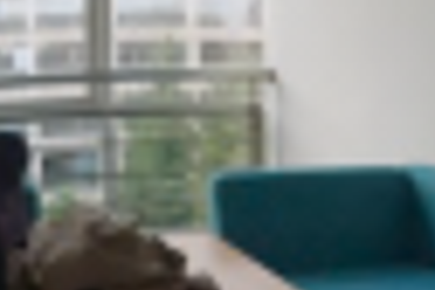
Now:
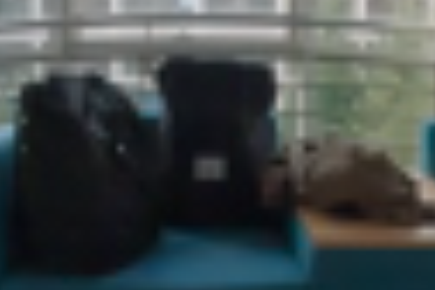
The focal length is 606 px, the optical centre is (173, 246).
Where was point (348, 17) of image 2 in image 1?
[150, 69]
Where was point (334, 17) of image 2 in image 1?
[135, 70]
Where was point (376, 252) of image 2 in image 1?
out of view
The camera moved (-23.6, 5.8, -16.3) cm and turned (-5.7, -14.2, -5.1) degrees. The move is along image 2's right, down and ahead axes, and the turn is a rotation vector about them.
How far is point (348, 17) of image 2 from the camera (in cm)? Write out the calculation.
Same point in image 1: (150, 69)
Lens distortion: too large to triangulate
Estimated depth ≈ 301.2 cm
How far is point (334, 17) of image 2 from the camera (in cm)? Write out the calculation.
Same point in image 1: (135, 70)
Lens distortion: too large to triangulate
Estimated depth ≈ 302.0 cm
